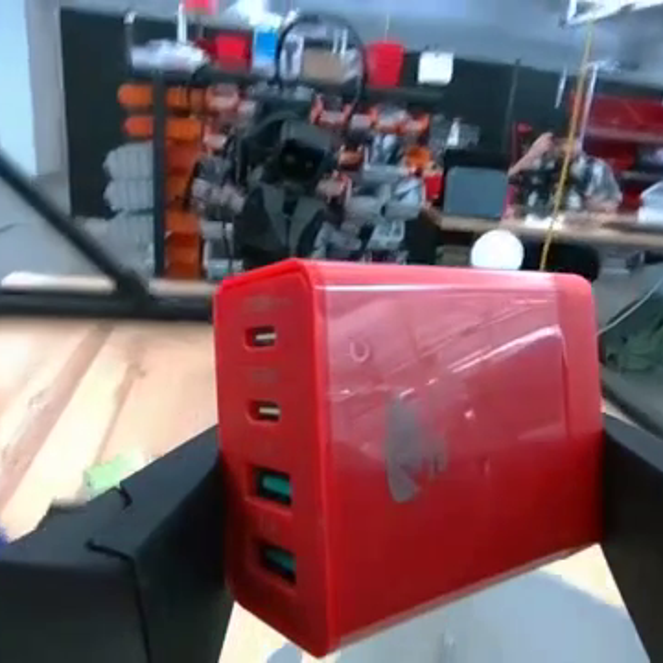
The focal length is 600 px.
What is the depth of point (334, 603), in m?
0.070
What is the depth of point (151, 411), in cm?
52.3
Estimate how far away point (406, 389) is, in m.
0.077
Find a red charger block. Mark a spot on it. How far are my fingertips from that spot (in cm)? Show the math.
Where the fingertips would meet: at (416, 435), depth ≈ 10.9 cm
Red charger block: at (411, 374), depth ≈ 7.7 cm
Forward = object depth − fingertip depth = 7.7 − 10.9 = -3.2 cm
Right of the fingertips ≈ -0.4 cm
Down from the fingertips ≈ -1.3 cm
Straight-line distance = √(forward² + right² + down²) = √((-3.2)² + (-0.4)² + (-1.3)²) = 3.5 cm
